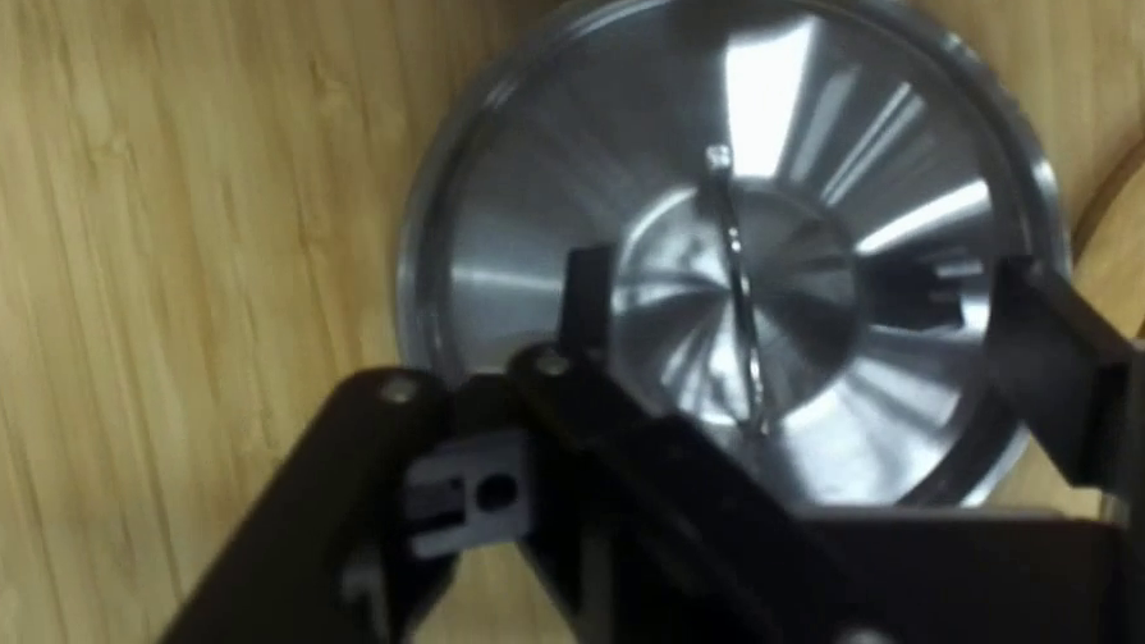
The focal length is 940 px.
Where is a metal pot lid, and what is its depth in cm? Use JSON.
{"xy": [740, 123], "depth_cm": 16.6}
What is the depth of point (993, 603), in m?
0.08
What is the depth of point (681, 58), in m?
0.16
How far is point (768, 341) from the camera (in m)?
0.17
